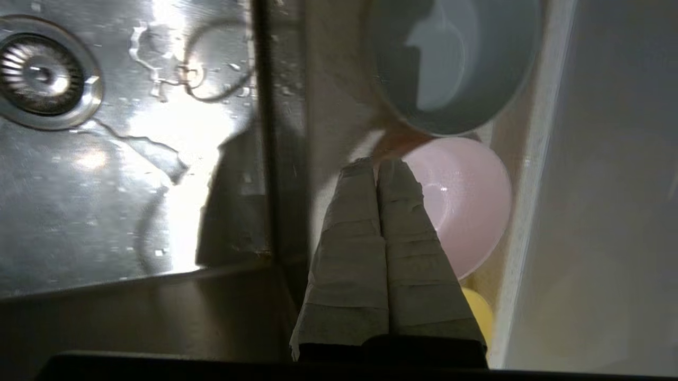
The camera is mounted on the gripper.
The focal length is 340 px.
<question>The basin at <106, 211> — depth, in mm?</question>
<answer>430 mm</answer>
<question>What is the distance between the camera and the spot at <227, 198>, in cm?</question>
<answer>46.6 cm</answer>
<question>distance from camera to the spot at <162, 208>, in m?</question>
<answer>0.447 m</answer>
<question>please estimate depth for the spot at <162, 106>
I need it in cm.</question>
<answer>41.7 cm</answer>
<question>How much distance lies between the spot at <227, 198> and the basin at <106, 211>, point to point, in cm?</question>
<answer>14.8 cm</answer>
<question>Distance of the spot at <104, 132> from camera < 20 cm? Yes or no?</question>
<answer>no</answer>
